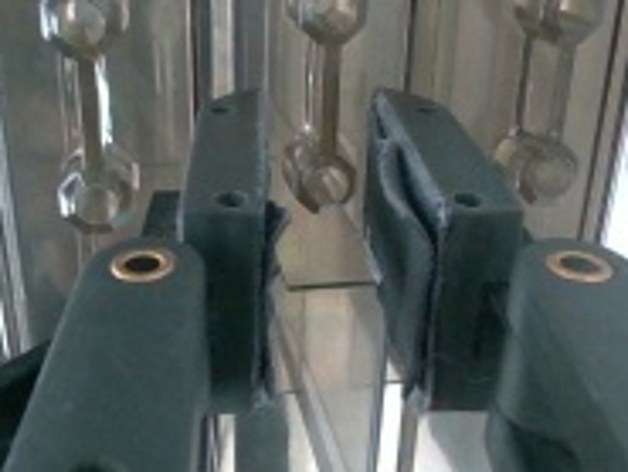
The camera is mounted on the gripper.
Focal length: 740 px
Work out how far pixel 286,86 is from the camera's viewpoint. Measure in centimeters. 10.2
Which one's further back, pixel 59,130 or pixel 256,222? pixel 59,130
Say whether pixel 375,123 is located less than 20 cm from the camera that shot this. Yes.
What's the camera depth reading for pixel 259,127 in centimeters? 9.2
